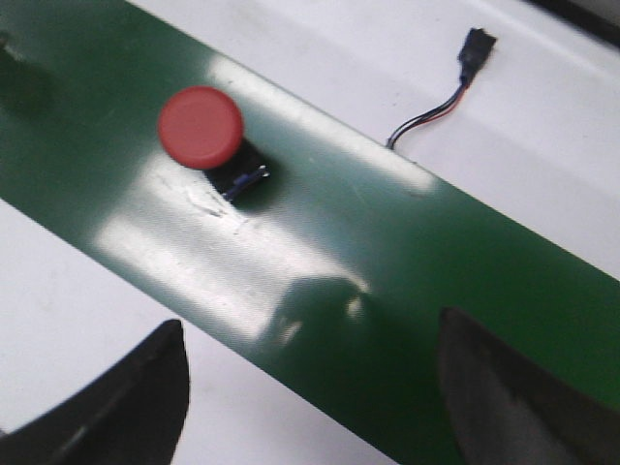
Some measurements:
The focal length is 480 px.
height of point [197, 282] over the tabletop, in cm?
~6.9 cm
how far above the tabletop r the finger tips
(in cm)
~22.1 cm
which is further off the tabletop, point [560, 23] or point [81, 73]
Point [81, 73]
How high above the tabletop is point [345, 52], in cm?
~0.0 cm
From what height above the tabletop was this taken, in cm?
~34.1 cm
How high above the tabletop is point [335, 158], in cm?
~7.0 cm
